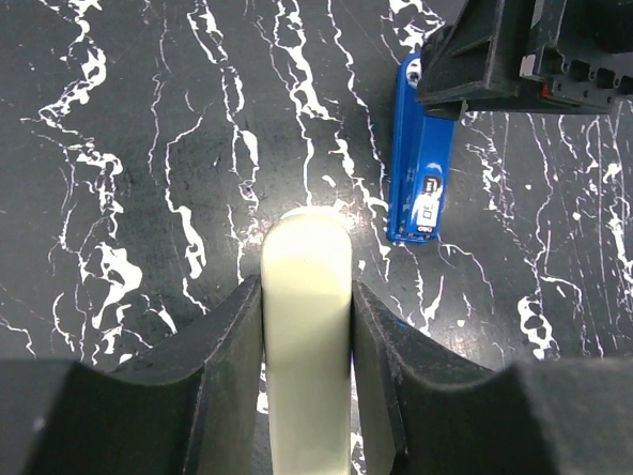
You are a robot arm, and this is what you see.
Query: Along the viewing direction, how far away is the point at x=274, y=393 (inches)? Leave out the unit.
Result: 5.3
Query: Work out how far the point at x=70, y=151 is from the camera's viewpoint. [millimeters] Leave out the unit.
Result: 295
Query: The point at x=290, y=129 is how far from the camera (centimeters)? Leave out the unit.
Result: 32.0
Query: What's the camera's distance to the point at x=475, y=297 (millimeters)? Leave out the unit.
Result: 329
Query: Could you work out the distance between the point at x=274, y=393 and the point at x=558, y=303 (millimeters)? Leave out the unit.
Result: 294
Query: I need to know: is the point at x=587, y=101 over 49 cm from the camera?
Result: No
